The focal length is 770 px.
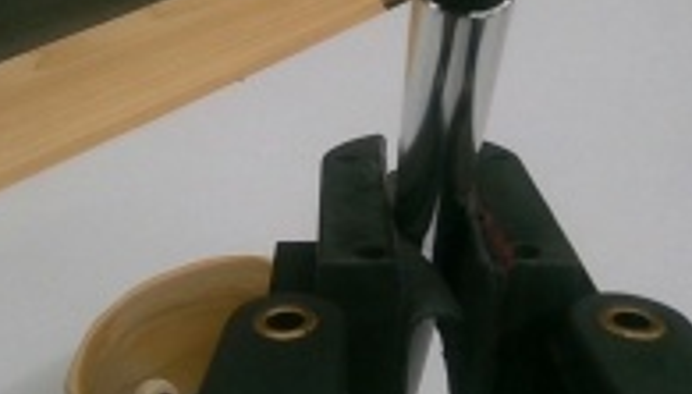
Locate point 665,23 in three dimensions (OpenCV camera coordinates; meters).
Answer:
(0.192, -0.105, 0.459)

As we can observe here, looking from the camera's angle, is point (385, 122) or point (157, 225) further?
point (385, 122)

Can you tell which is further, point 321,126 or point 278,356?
point 321,126

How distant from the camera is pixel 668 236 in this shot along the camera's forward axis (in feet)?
1.17

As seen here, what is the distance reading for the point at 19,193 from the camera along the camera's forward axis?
33.1cm

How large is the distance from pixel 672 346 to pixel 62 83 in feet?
1.27

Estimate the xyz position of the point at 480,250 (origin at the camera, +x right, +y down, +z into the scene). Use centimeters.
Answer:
(1.5, 0.6, 8.5)

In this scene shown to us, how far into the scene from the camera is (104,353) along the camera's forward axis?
0.708 feet

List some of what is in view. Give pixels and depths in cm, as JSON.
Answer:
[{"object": "cup", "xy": [157, 346], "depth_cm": 24.0}, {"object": "brush", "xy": [452, 47], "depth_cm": 7.6}]

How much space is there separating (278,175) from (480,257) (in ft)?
0.89

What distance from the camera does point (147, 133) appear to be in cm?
36.0

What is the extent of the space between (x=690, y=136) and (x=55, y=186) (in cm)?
31.4

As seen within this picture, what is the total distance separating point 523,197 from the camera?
93mm

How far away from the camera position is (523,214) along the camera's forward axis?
8.9 cm

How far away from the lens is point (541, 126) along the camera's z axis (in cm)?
39.4

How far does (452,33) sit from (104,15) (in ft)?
4.87

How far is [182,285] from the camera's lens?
229 mm

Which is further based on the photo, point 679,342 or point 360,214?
point 360,214
